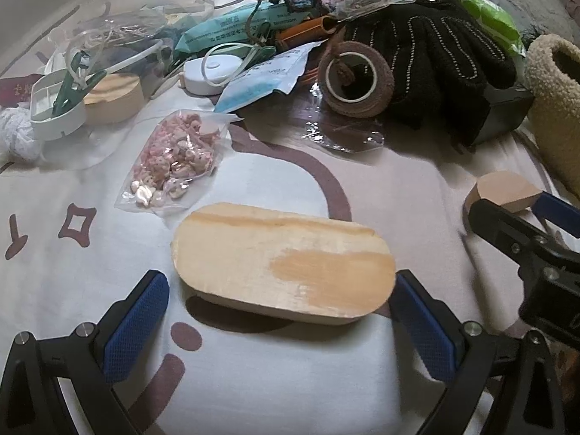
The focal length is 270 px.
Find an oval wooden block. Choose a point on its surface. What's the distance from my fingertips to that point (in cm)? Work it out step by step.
Where the fingertips would meet: pixel (276, 266), depth ~ 13.1 cm
Oval wooden block: pixel (293, 266), depth ~ 9.0 cm
Forward = object depth - fingertip depth = 9.0 - 13.1 = -4.1 cm
Right of the fingertips ~ 0.6 cm
Down from the fingertips ~ -1.1 cm
Total distance = sqrt(forward**2 + right**2 + down**2) = sqrt((-4.1)**2 + 0.6**2 + (-1.1)**2) = 4.3 cm
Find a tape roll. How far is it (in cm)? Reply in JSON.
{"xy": [364, 97], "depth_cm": 12.9}
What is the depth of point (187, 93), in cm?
19.2
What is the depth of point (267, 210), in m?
0.104
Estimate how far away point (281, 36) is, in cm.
19.7
